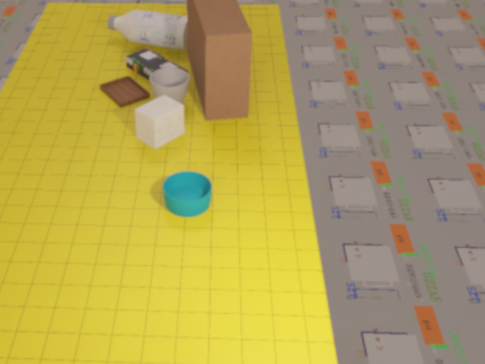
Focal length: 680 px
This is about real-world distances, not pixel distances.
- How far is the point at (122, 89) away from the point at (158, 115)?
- 0.20 meters.
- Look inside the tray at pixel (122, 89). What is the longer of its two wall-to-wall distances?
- 0.08 meters.
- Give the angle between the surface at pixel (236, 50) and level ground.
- 90°.
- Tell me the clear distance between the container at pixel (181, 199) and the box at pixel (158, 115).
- 0.11 meters.
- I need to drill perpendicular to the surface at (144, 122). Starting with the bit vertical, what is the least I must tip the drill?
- 89°.
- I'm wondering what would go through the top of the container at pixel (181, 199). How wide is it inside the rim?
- 0.07 meters.
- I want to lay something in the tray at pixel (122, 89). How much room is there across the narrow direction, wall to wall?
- 0.06 meters.
